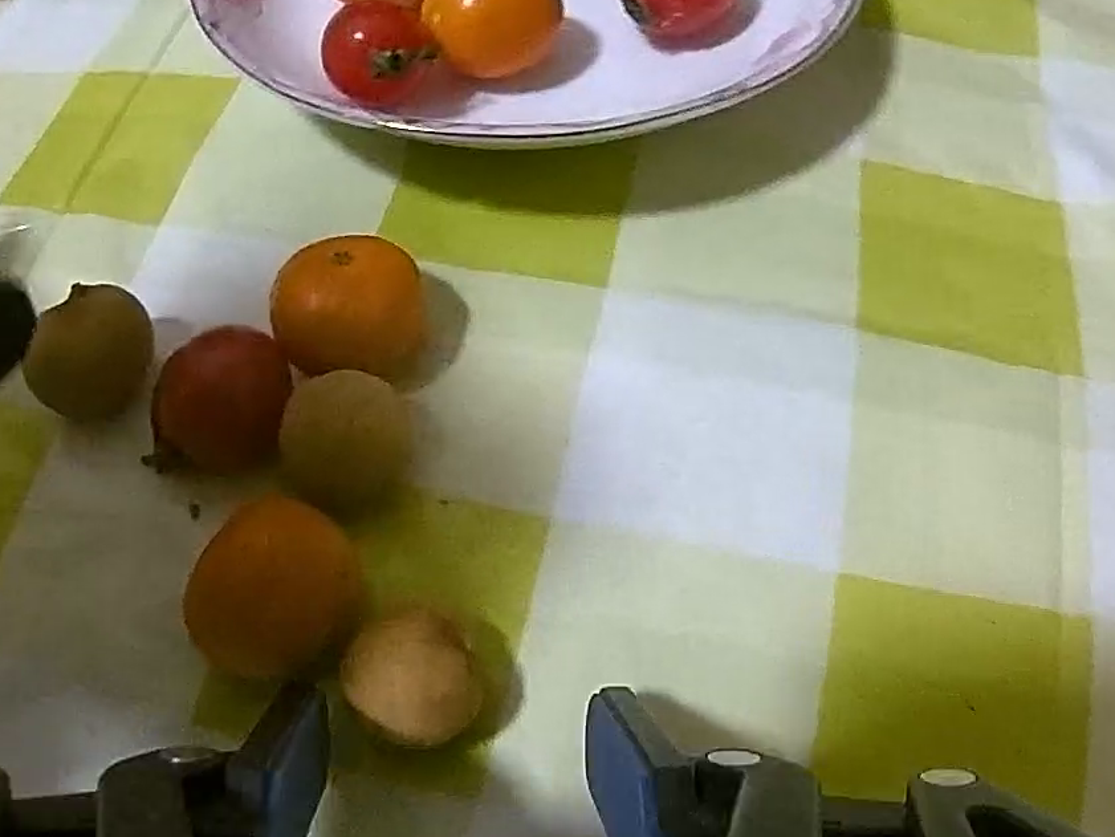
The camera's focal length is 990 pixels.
To stack the brownish fruit @ (92, 352) on top of the orange fruit @ (271, 584), which way across the picture must the brownish fruit @ (92, 352) be moved, left or right?
right
Someone named the side of the pale peach-coloured fruit @ (410, 677) that the brownish fruit @ (92, 352) is on and got it wrong. Which side did they name, left or right?
right
If the picture loses rows of pixels from its top, does the brownish fruit @ (92, 352) outlast the pale peach-coloured fruit @ (410, 677)?
no
